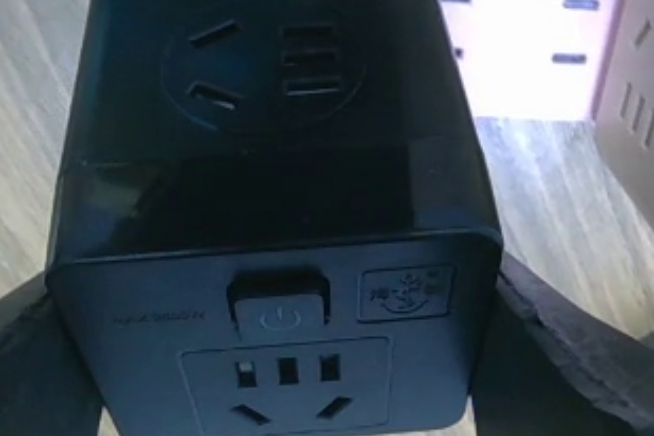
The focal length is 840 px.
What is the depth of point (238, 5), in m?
0.133
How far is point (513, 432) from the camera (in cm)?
10.7
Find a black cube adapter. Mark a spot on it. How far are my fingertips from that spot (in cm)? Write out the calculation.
Where the fingertips would meet: at (290, 256), depth ≈ 14.9 cm
Black cube adapter: at (276, 235), depth ≈ 10.4 cm
Forward = object depth − fingertip depth = 10.4 − 14.9 = -4.5 cm
Right of the fingertips ≈ 0.0 cm
Down from the fingertips ≈ -0.8 cm
Distance = √(forward² + right² + down²) = √((-4.5)² + 0.0² + (-0.8)²) = 4.6 cm
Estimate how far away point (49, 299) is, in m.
0.114
